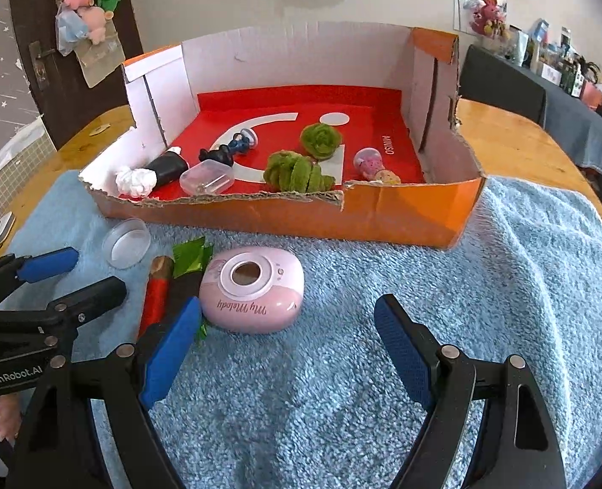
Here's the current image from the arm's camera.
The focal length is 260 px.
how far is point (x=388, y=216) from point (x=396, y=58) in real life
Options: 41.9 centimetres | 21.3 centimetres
21.3 centimetres
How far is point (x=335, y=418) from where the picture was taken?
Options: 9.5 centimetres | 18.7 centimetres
9.5 centimetres
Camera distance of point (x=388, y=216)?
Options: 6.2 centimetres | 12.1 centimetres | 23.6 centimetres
12.1 centimetres
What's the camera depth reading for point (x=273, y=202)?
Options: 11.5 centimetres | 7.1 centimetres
11.5 centimetres
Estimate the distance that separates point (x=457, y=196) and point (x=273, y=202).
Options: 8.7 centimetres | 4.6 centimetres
8.7 centimetres
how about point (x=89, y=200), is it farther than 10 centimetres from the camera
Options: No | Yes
Yes
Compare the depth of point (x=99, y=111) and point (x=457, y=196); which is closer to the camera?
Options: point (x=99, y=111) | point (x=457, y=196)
point (x=457, y=196)
